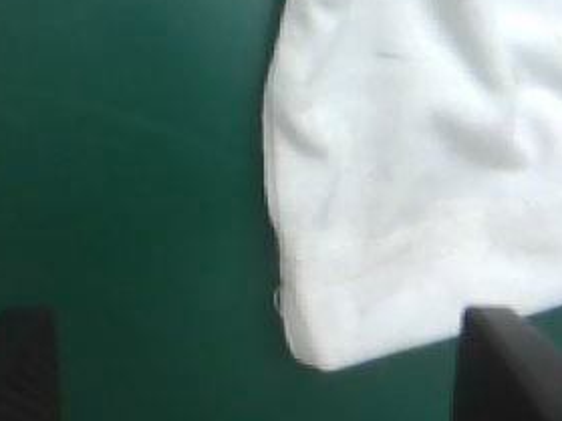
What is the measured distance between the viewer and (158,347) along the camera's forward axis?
0.689 feet

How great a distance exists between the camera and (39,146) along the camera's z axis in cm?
19.7

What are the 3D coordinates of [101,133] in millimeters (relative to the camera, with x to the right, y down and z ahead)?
(-36, -15, 198)

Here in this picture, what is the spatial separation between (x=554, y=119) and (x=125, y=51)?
8.9 centimetres

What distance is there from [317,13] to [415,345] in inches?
2.85

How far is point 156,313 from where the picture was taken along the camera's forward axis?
20.8 centimetres

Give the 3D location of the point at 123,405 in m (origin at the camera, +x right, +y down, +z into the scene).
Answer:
(-0.033, 0.040, 0.212)

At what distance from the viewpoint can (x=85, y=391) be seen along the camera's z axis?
0.210m

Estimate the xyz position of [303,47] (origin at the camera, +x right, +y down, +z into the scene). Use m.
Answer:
(0.004, -0.032, 0.195)

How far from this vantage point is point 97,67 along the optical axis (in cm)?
19.5

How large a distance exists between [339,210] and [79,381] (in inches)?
2.53

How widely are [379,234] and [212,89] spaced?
4.6cm

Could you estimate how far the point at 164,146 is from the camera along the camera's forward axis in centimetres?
20.0

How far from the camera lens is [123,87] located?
197 mm

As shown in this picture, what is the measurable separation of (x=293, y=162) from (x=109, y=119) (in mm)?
38

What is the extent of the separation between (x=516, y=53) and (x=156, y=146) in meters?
0.076

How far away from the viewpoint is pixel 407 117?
0.202 meters

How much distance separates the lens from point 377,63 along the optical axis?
0.654ft
